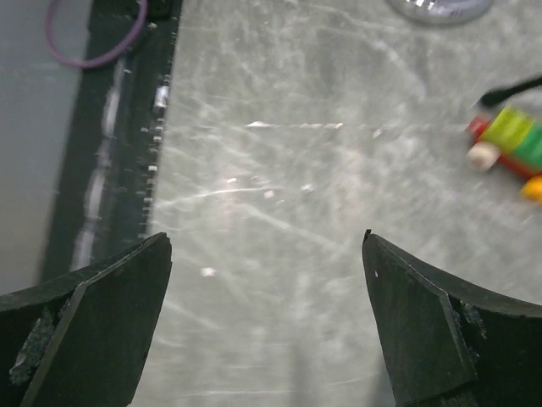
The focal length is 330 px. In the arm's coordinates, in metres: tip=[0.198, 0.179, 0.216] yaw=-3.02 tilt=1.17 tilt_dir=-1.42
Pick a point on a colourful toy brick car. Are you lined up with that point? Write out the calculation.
Colourful toy brick car: at (509, 139)
Spot straight below the gripper: (288, 276)
Error right in the picture ≈ 0.219 m
Error up in the picture ≈ 0.124 m
Picture right, in the arm's axes = (cos(yaw), sin(yaw)) = (cos(-3.02), sin(-3.02)) = (-0.993, -0.121)
Picture up, in the arm's axes = (-sin(yaw), cos(yaw)) = (0.121, -0.993)
Move = error right × picture right + error up × picture up = 0.219 × (-0.993, -0.121) + 0.124 × (0.121, -0.993) = (-0.202, -0.150) m
Target = tip + move = (0.198, 0.179) + (-0.202, -0.150) = (-0.004, 0.029) m
Distance to move = √((-0.202)² + (-0.150)²) = 0.252 m
Lined up (within 0.02 m)? 0.252 ≥ 0.02, so no
